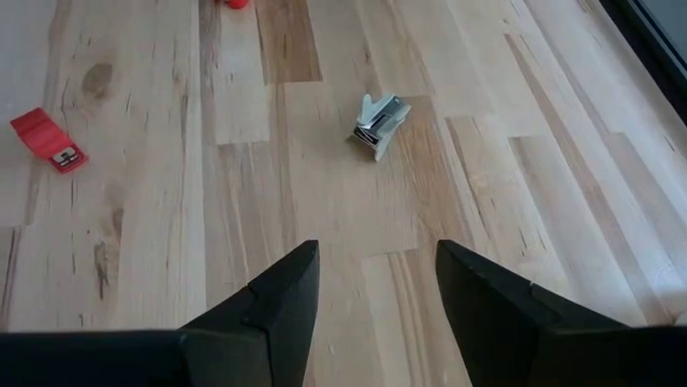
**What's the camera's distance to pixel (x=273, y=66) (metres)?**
Depth: 0.262m.

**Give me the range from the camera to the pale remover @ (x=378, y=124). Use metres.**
It's 0.228m away.

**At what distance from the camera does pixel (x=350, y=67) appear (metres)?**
About 0.275m.

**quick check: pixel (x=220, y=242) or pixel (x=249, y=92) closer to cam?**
Pixel (x=220, y=242) sits closer.

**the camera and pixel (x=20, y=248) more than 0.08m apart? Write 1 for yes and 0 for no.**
1

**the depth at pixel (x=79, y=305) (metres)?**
About 0.176m.

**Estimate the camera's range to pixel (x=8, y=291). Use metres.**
0.173m, roughly.

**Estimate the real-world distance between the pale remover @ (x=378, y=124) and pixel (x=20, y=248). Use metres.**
Around 0.212m.

